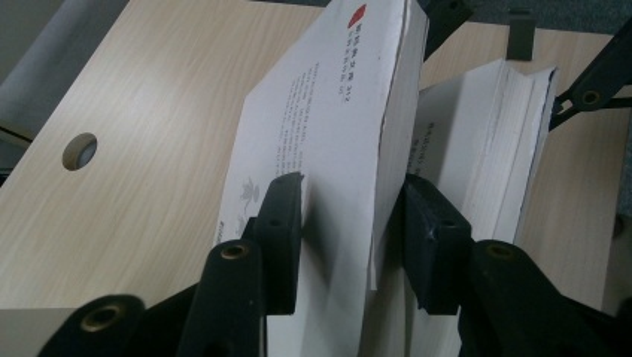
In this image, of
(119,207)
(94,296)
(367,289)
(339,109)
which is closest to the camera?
(367,289)

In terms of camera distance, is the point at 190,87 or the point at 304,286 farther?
the point at 190,87

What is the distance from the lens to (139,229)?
0.323m

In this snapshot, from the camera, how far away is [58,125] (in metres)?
0.412

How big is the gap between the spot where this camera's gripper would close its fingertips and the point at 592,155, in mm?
245

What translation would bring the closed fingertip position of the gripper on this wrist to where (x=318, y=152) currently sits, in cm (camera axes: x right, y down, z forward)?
(-0.9, -1.7, 0.5)

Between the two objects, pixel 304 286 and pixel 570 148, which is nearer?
pixel 304 286

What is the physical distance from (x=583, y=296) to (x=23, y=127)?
1.789 meters

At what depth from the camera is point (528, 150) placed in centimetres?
10.3

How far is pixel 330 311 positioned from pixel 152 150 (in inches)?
12.95

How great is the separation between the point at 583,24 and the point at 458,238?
4.241ft

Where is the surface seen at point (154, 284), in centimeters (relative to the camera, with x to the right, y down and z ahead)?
(-15.0, 9.8, 29.7)

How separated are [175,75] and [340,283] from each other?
1.257 ft

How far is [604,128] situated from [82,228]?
0.492m

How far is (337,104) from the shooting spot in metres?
0.108

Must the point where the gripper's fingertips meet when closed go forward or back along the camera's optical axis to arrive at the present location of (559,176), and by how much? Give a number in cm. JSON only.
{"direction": "forward", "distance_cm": 13.4}

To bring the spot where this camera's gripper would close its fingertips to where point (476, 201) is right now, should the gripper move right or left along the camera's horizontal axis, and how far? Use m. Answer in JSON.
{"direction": "right", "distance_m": 0.041}

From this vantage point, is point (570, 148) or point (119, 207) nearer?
point (570, 148)

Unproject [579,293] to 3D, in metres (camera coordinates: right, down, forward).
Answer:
(0.179, 0.078, 0.218)

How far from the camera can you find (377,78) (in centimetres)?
8.7

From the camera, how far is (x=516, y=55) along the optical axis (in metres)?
0.292

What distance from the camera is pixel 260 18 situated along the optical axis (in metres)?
0.391

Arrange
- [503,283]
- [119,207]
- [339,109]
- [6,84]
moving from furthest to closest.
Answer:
[6,84] → [119,207] → [339,109] → [503,283]

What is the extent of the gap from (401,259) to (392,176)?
2.5cm

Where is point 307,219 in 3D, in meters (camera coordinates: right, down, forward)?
(-0.003, 0.014, 0.113)

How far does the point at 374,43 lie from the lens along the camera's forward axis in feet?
0.299

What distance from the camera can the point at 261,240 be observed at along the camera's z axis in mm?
75
